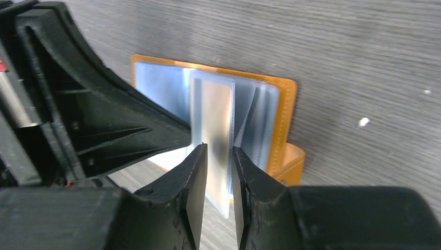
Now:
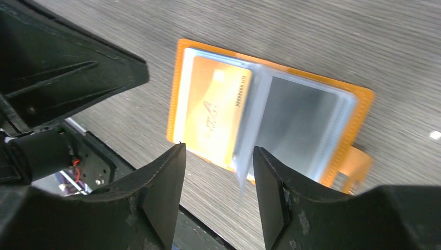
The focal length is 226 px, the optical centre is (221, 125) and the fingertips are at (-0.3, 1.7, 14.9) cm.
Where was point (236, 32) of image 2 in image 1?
[174, 42]
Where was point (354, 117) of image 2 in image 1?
[282, 111]
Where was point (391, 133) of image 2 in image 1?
[321, 124]
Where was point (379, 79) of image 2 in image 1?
[299, 68]
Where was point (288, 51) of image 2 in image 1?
[217, 52]
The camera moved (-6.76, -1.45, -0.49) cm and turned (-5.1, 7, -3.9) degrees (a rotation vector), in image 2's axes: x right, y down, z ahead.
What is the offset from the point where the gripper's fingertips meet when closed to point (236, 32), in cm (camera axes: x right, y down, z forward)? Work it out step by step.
In image 1: (174, 42)
Lens distortion: small
With the camera's turn undone = (174, 42) rotated by (5.1, -7, 3.9) degrees = (149, 11)
Shift in x = 149 - 236 = -87 px
Pixels from centre = 149 - 221 = -72 px
Depth = (focal length * move right - pixels from centre * move ahead) / shift = (226 * (-6.76) - (-72) * (-0.49)) / (-87) = (-1527.76 - 35.28) / (-87) = -1563.04 / (-87) = 18.0 cm
Right of the camera = (x - centre x) * depth / focal length = (236 - 221) * 18.0 / 226 = 1.2 cm
Down from the camera = (y - centre y) * depth / focal length = (32 - 125) * 18.0 / 226 = -7.4 cm
Offset = (right, down, depth) - fingertips = (1.2, -7.4, 18.0) - (-0.3, 1.7, 14.9) = (1.5, -9.1, 3.1) cm
Between the fingers? no
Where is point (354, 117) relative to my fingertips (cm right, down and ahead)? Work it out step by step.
In image 1: (282, 111)
Lens distortion: small
With the camera's turn undone = (282, 111) rotated by (5.1, -7, 3.9) degrees = (255, 94)
Shift in x = 255 - 354 = -99 px
Pixels from centre = 255 - 221 = 34 px
Depth = (focal length * move right - pixels from centre * move ahead) / shift = (226 * (-6.76) - 34 * (-0.49)) / (-99) = (-1527.76 - (-16.66)) / (-99) = -1511.1 / (-99) = 15.3 cm
Right of the camera = (x - centre x) * depth / focal length = (354 - 221) * 15.3 / 226 = 9.0 cm
Down from the camera = (y - centre y) * depth / focal length = (117 - 125) * 15.3 / 226 = -0.5 cm
Offset = (right, down, depth) - fingertips = (9.0, -0.5, 15.3) - (-0.3, 1.7, 14.9) = (9.3, -2.2, 0.4) cm
Between the fingers? no
